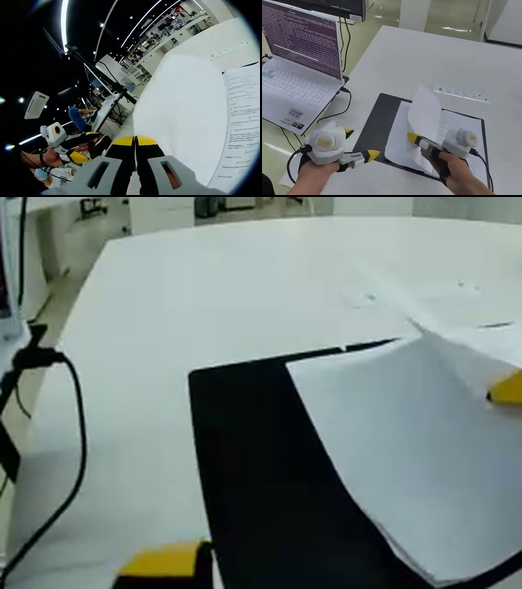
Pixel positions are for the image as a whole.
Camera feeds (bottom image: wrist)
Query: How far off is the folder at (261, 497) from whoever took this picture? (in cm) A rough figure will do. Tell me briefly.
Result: Approximately 30 cm.
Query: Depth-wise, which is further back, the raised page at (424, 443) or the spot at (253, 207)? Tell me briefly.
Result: The spot at (253, 207).
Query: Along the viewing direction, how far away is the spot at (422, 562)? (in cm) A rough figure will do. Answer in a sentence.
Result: The depth is 23 cm.
